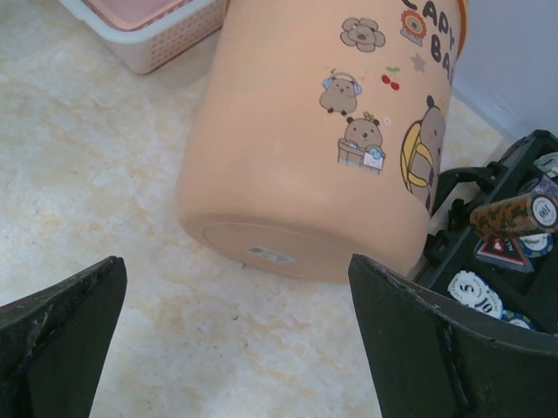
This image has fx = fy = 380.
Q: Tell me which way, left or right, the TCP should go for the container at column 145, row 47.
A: left
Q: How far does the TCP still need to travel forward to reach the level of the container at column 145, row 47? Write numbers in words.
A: thirty-three centimetres
